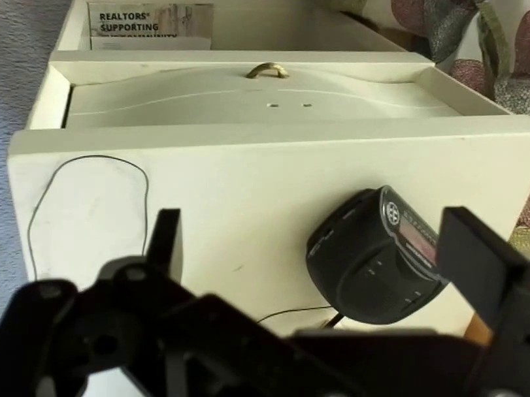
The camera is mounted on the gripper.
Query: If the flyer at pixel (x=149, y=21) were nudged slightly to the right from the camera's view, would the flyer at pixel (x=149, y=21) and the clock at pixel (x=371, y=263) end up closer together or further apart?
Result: Closer together.
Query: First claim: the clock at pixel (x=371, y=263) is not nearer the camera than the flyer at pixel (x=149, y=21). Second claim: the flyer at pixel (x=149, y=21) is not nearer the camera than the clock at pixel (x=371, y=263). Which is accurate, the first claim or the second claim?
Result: The second claim.
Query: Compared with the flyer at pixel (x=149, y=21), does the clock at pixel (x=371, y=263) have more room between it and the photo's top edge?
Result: Yes.
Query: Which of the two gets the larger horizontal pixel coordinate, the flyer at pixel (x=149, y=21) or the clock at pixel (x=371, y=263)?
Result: The clock.
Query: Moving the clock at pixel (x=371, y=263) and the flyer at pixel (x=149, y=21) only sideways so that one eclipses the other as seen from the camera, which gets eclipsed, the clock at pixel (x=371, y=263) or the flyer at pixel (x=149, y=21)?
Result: The flyer.
